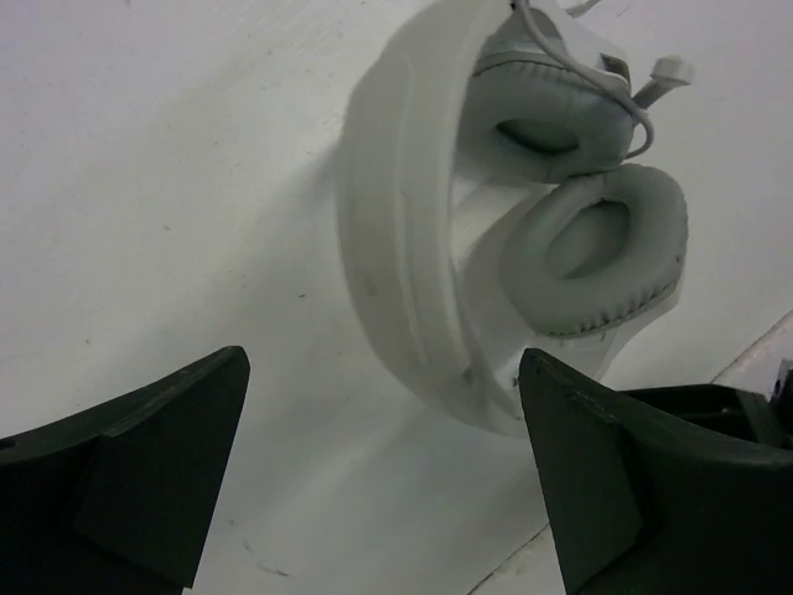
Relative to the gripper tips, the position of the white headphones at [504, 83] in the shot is higher.
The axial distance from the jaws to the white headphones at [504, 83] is 12.7 centimetres.
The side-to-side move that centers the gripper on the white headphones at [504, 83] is 5.2 centimetres right.
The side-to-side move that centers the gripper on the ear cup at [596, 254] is 11.0 centimetres right.
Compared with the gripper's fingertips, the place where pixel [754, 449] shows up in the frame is lower.
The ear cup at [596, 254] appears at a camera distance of 25.4 centimetres.
